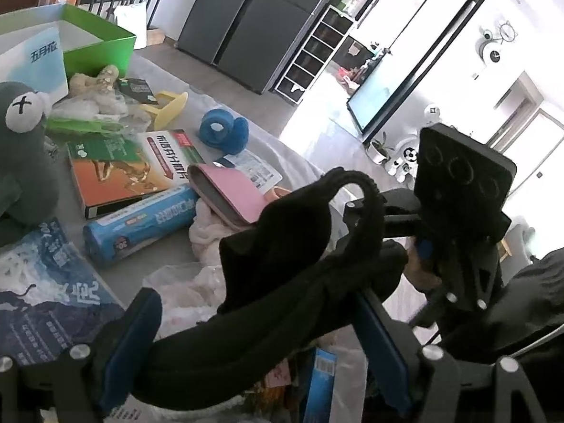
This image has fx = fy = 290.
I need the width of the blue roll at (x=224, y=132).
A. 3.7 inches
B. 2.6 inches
B.
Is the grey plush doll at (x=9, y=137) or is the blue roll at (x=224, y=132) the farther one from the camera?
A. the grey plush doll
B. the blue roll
B.
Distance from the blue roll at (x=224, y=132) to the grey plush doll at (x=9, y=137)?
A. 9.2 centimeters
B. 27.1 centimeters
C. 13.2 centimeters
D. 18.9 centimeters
B.
